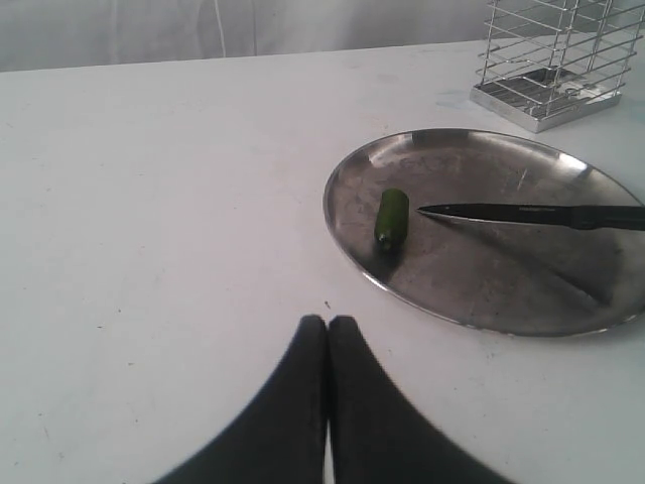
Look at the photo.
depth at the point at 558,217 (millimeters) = 359
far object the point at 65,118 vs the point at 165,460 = point at 65,118
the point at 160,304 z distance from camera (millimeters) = 314
